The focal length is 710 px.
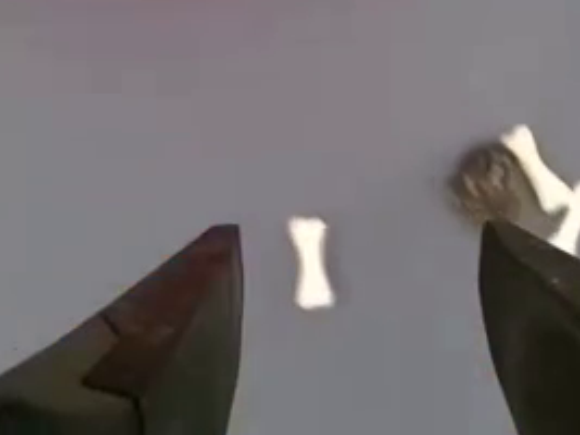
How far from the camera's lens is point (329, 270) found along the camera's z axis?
8.12 inches

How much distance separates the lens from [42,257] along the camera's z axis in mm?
210

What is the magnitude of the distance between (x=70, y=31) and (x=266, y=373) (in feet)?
0.382

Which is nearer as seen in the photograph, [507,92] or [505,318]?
[505,318]

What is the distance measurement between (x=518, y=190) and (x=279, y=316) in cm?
7.7

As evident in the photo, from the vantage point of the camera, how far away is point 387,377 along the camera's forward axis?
0.676 ft

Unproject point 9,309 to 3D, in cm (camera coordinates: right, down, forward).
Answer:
(-8.2, 2.7, 21.0)

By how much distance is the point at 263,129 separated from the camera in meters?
0.207

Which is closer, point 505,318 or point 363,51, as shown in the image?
point 505,318

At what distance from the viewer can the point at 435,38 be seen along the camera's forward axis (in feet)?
0.673

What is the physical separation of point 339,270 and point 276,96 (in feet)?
0.177

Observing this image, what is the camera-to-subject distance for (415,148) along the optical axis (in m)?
0.205

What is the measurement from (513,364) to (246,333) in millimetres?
121

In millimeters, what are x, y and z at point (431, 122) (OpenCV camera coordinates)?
(41, -28, 205)

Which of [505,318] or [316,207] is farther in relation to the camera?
[316,207]

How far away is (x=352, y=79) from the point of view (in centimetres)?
20.6

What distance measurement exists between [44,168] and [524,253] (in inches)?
6.10

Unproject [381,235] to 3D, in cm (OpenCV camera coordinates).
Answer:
(2.6, 0.5, 20.6)

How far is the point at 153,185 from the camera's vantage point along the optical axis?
0.208 meters

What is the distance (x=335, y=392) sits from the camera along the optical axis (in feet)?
0.678

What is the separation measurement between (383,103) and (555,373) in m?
0.132
